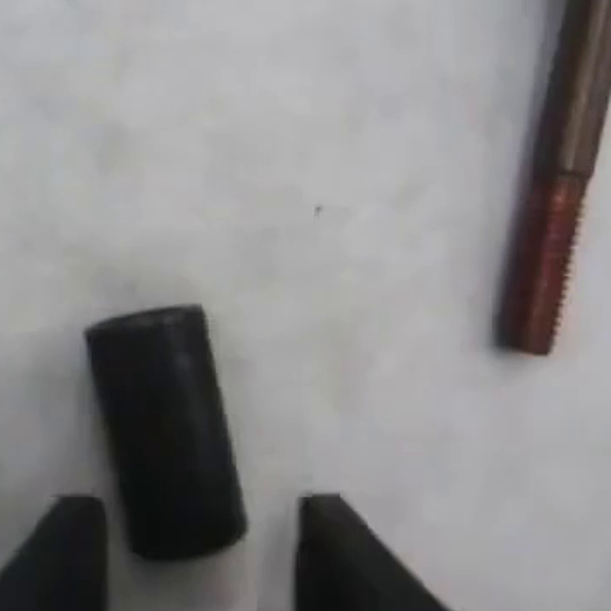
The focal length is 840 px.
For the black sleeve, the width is 2 centimetres.
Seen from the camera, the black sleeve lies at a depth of 12 centimetres.
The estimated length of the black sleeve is 4 centimetres.
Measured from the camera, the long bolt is 14 centimetres away.
